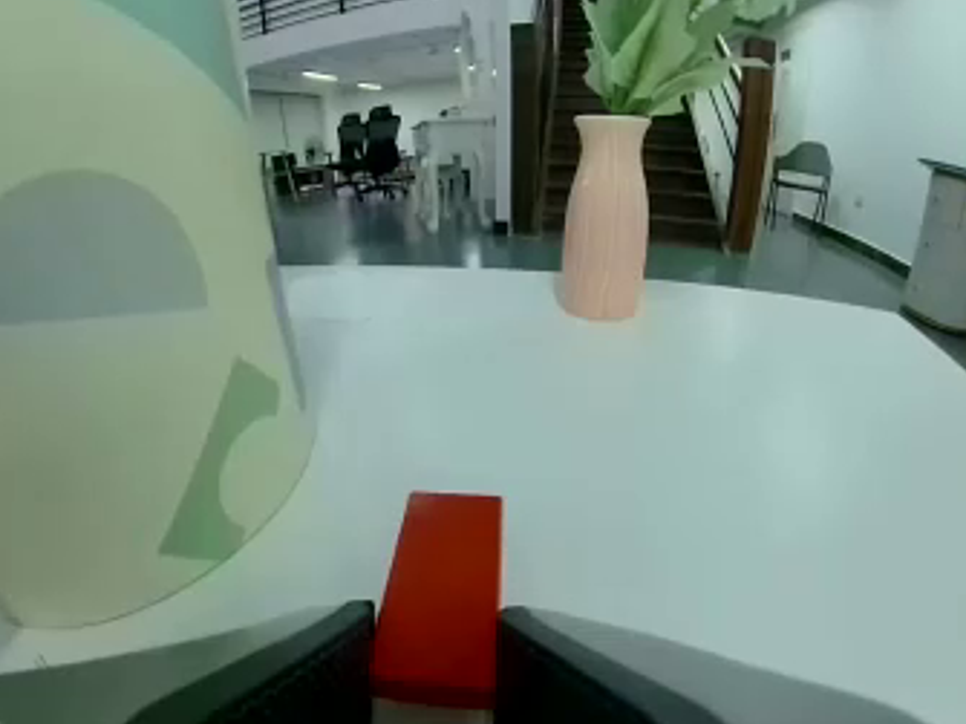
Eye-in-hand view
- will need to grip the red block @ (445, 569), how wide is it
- 3.0 cm
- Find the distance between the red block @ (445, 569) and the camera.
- 11.3 cm
